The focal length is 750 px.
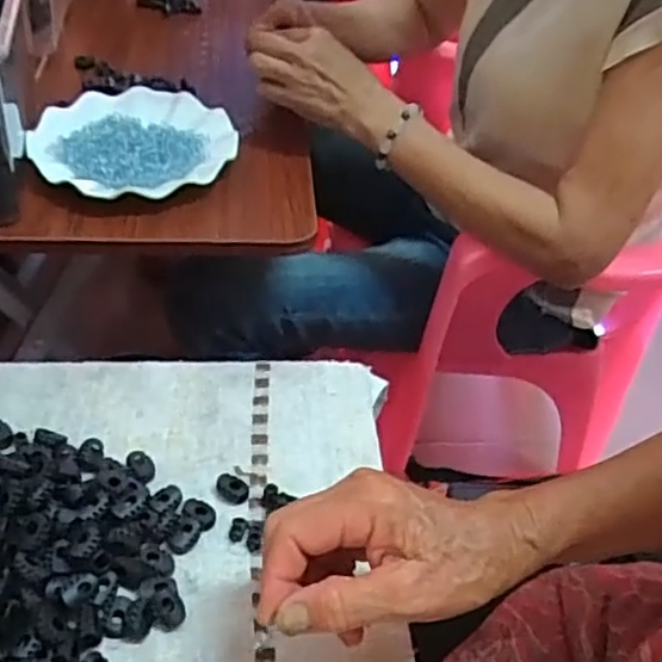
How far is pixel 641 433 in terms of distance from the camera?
1.503 m

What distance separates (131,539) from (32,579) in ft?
0.193

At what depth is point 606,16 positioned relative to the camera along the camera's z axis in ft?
2.129

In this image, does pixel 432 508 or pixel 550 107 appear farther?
pixel 550 107

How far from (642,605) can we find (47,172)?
1.863 feet

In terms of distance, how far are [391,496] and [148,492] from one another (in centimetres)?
19.4

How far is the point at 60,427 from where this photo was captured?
1.637 feet

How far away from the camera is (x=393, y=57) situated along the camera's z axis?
983mm

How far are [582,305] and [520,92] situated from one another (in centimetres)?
25.6

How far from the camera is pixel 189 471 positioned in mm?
485

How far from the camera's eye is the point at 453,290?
2.397 ft

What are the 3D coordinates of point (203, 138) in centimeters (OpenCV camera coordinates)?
(-11.9, -17.4, 71.9)

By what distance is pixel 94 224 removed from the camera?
0.636m

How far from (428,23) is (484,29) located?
0.159 metres

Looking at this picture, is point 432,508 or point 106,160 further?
point 106,160

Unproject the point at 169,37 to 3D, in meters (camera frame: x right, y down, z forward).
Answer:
(-0.198, -0.352, 0.960)

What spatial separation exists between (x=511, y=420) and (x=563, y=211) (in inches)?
22.20

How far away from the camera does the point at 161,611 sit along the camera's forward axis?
408 mm

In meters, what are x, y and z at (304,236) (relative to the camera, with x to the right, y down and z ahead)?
(-0.023, -0.078, 0.659)

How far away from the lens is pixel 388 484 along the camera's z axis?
1.128ft
